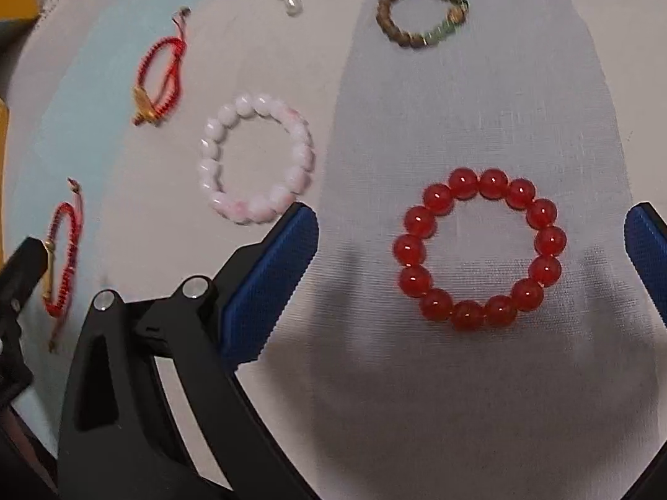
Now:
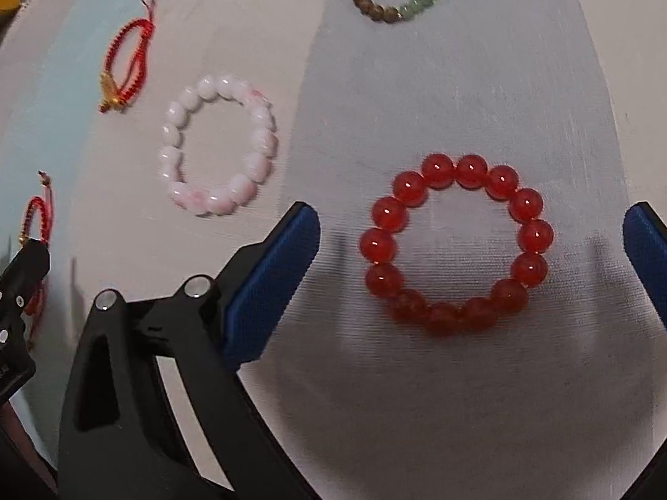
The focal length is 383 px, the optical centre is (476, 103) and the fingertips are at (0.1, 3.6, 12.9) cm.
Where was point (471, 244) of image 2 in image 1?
[492, 248]
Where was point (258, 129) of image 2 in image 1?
[297, 145]
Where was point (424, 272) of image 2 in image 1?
[451, 273]
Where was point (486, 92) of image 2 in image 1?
[504, 112]
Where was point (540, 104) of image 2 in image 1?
[554, 123]
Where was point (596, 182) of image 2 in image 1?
[604, 193]
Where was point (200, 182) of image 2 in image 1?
[240, 192]
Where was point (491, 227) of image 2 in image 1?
[511, 233]
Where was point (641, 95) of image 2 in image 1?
[645, 113]
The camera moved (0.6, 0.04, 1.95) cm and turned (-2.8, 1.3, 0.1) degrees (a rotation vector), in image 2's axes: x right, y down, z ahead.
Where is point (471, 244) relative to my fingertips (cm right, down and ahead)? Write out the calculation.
In image 1: (492, 248)
Lens distortion: small
Without the rotation = (492, 248) rotated by (2.8, -1.3, -0.1) degrees = (483, 227)
Parallax in y = 227 - 244 = -17 px
Pixels from centre = 227 - 103 = 124 px
Depth = (focal length * move down - pixels from centre * move ahead) / parallax = (383 * 0.04 - 124 * 1.95) / (-17) = (15.32 - 241.8) / (-17) = -226.48 / (-17) = 13.3 cm
Right of the camera: about -0.2 cm
Down from the camera: about 5.2 cm
From the fingertips = (right, down, depth) - fingertips = (-0.2, 5.2, 13.3) - (0.1, 3.6, 12.9) = (-0.3, 1.6, 0.4) cm
Between the fingers? maybe
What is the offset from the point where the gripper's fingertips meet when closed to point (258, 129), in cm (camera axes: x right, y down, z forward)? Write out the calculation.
In image 1: (297, 145)
Lens distortion: too large to triangulate
Depth by eye: about 15.2 cm
Right of the camera: about -9.8 cm
Down from the camera: about 1.2 cm
From the fingertips = (right, down, depth) - fingertips = (-9.8, 1.2, 15.2) - (0.1, 3.6, 12.9) = (-9.9, -2.4, 2.3) cm
Between the fingers? no
